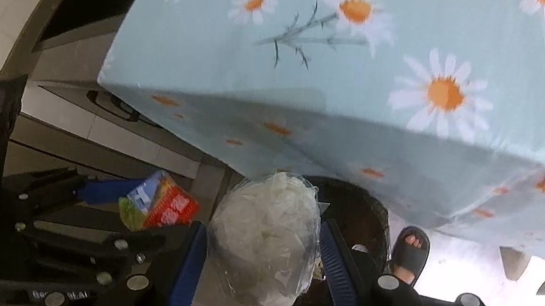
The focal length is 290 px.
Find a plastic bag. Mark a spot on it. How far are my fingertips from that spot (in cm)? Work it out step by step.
Where the fingertips would meet: at (262, 237), depth ≈ 12.9 cm
Plastic bag: at (264, 224), depth ≈ 10.5 cm
Ahead = object depth − fingertip depth = 10.5 − 12.9 = -2.4 cm
Right of the fingertips ≈ 0.1 cm
Down from the fingertips ≈ -1.2 cm
Straight-line distance = √(ahead² + right² + down²) = √((-2.4)² + 0.1² + (-1.2)²) = 2.7 cm
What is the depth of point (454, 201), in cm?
22.7
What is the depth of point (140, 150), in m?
0.94
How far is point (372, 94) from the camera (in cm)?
13.8
